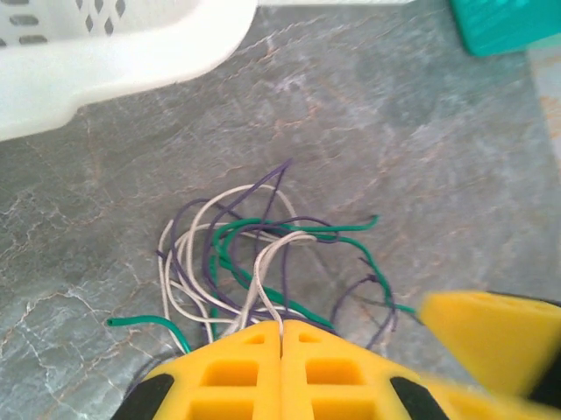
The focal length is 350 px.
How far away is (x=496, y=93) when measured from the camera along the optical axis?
35.8 cm

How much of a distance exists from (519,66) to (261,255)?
396mm

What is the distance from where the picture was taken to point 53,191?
0.509 feet

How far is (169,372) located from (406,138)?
26.3cm

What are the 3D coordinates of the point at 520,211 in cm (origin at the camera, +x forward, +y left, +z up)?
(35.1, -25.1, 0.0)

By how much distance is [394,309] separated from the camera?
24.7 cm

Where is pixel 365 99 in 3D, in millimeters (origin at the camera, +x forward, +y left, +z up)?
(261, -68, 85)

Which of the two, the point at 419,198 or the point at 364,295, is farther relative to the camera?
the point at 419,198

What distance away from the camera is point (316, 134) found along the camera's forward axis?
0.765ft

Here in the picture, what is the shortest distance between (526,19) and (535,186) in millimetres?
177

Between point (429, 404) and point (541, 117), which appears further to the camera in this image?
point (541, 117)

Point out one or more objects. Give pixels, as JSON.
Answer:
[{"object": "white cable", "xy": [262, 272]}]

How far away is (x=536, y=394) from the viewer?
15.7 cm

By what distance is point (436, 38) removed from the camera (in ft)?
1.044

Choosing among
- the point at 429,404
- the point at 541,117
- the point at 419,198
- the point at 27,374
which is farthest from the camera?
the point at 541,117

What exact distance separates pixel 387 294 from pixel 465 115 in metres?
0.196

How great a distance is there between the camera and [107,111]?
17.1cm

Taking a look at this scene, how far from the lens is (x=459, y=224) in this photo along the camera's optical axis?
0.297m
